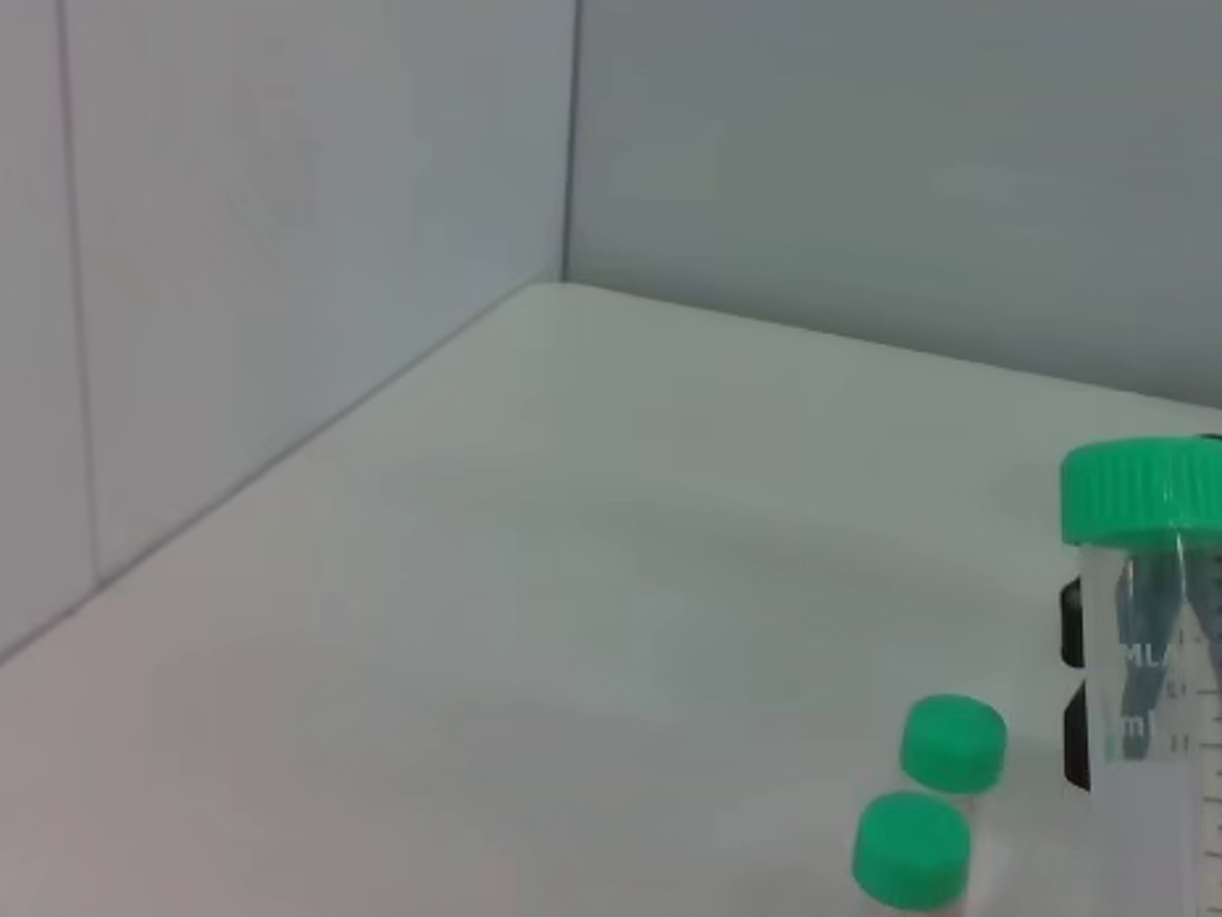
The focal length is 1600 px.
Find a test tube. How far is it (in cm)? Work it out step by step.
Position in the image: (915, 839)
Endpoints: (857, 885), (964, 899)
Span in the image = √((964 - 857)² + (899 - 885)²) = 108 px
Actual span ≈ 1.9 cm
Depth = focal length × actual span / span in the image = 1600 × 1.9 / 108 = 28.1 cm
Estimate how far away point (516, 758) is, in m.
0.474
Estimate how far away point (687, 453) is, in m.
0.678
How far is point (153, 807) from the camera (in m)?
0.436
